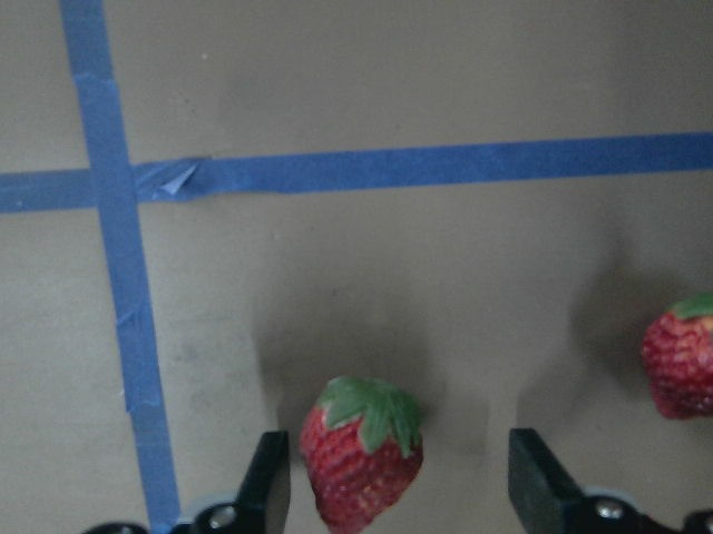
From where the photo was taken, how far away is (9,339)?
14.1cm

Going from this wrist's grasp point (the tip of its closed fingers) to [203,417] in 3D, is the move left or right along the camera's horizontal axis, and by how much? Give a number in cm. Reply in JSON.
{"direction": "left", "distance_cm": 5.7}

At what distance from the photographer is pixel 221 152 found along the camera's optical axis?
0.132 meters

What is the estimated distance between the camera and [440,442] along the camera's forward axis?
0.513 feet

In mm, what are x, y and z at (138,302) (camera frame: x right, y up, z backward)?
(-60, -9, -140)

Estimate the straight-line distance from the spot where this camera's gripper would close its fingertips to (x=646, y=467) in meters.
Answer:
0.079

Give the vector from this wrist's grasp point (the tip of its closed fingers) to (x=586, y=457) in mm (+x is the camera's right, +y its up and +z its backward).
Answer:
(59, -1, 0)

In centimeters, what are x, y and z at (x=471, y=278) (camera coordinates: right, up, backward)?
(3.2, -0.3, -14.4)

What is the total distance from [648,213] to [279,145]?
10.2 centimetres

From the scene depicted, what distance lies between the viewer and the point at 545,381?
15.3 centimetres

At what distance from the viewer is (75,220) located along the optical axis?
5.28 inches

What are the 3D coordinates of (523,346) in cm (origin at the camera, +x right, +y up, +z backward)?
(4.8, -2.3, -15.0)

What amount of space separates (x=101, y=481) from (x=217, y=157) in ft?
0.336

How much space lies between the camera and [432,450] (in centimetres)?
15.7

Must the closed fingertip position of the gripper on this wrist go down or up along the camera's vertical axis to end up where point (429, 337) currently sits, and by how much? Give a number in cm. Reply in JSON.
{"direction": "up", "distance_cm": 3.8}

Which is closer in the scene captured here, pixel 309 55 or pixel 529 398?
pixel 309 55

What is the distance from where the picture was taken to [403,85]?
13.0 cm

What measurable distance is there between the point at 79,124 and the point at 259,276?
58mm

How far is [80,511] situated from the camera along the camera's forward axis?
0.155 meters

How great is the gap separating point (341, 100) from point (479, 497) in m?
0.126

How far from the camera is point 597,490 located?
0.164 metres

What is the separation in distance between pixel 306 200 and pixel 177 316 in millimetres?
48

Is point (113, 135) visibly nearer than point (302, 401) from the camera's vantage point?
Yes

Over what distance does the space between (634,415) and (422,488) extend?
0.069 m
